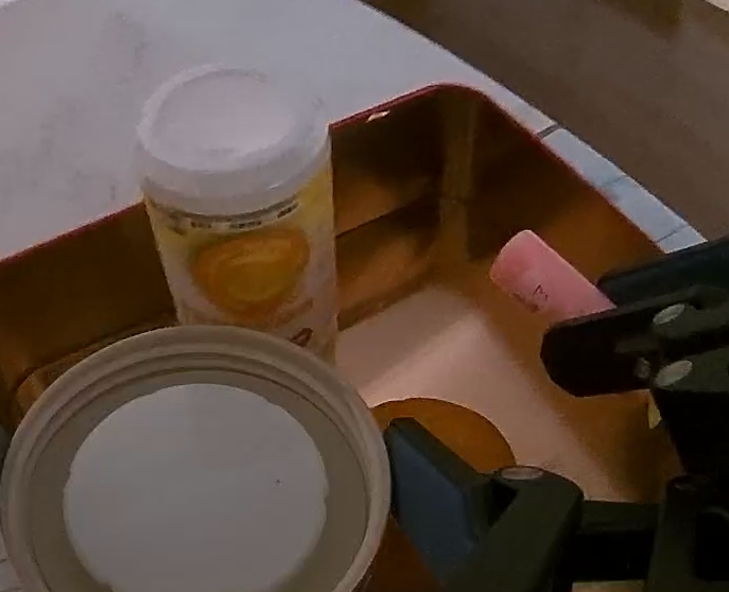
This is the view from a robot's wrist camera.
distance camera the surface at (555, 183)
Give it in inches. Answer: Approx. 9.7 inches.
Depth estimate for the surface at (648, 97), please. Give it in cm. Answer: Approx. 159.1 centimetres.
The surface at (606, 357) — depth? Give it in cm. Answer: Approx. 16.6 centimetres.
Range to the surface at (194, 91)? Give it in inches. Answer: Approx. 7.0 inches.
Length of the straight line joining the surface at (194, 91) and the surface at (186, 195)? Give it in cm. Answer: Approx. 2.6 centimetres.
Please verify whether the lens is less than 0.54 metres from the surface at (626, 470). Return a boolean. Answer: True
